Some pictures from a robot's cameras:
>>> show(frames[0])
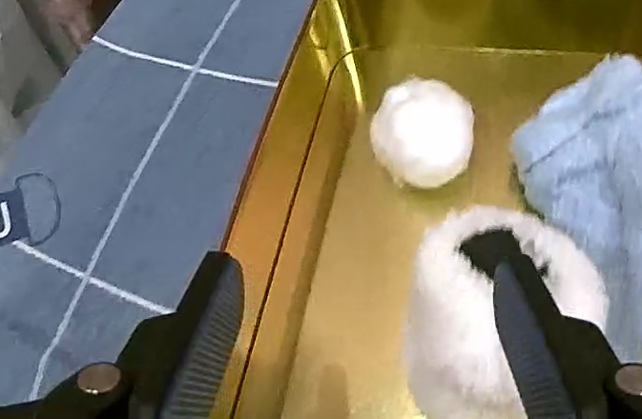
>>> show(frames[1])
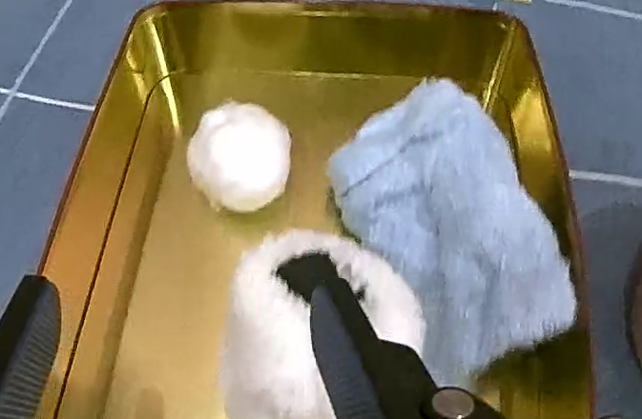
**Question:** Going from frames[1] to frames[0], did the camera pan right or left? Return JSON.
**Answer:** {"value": "left"}

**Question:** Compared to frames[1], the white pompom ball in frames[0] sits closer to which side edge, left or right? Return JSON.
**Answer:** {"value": "right"}

